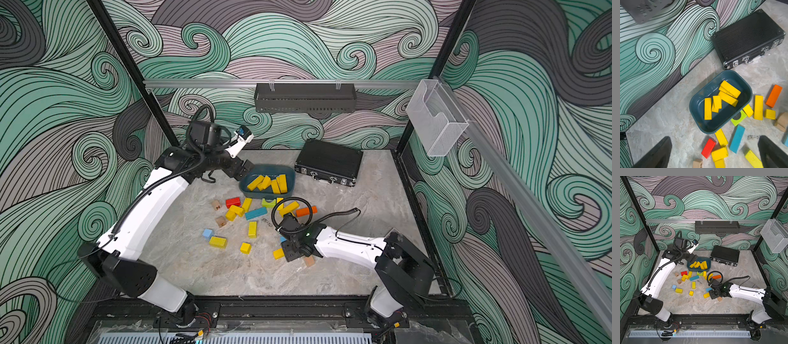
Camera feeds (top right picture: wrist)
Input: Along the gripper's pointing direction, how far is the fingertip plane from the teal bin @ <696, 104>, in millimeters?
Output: 284 millimeters.
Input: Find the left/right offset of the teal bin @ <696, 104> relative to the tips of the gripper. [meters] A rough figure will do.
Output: Left by 0.08 meters.
